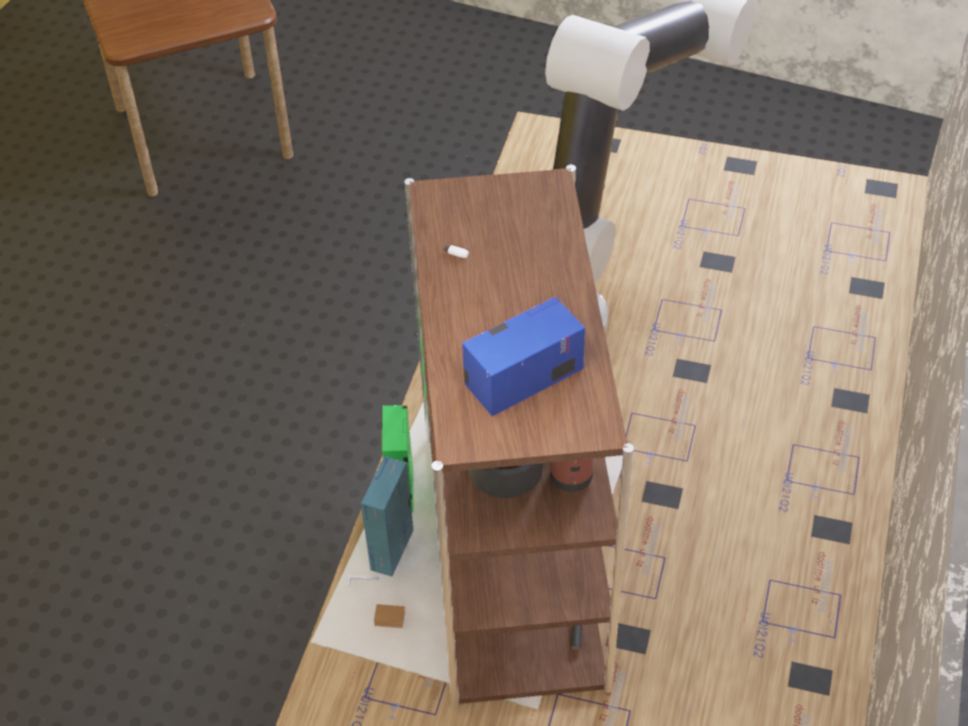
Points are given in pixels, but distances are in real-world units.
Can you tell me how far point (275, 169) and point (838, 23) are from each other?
5.194ft

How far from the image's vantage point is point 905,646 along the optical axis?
1.78 meters

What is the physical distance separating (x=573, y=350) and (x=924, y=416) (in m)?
0.62

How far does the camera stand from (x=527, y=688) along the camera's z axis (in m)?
2.08

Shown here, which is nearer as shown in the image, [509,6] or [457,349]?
[457,349]

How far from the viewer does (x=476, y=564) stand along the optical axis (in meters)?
2.01

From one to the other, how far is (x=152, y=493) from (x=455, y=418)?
5.968 ft

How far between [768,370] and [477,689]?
29.98 inches

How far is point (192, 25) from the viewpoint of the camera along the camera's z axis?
3.74 m

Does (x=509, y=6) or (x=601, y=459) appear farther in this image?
(x=509, y=6)

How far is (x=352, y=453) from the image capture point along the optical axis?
343.0 centimetres

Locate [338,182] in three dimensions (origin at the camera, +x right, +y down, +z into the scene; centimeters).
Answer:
(-39.1, -48.5, 402.9)

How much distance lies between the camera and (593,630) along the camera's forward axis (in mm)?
2143

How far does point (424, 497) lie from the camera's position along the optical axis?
7.608ft

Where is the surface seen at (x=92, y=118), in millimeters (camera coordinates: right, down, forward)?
(-1108, -691, 4226)

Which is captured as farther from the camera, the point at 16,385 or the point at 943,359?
the point at 16,385

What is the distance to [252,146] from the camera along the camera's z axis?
4132mm
